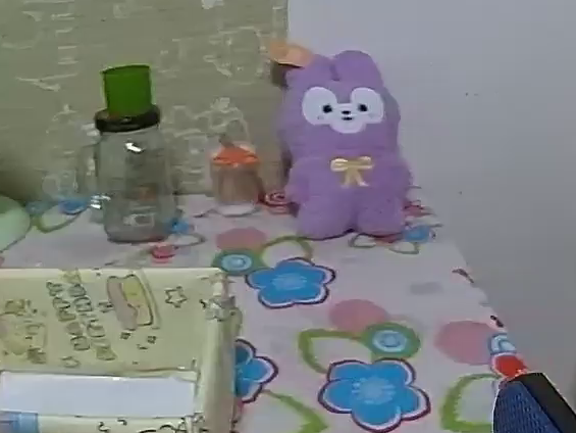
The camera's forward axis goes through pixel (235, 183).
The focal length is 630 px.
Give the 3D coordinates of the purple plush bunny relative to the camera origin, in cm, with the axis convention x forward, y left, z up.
(66.9, -11.2, 8.1)
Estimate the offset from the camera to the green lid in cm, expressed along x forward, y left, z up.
(63.4, 10.9, 11.5)
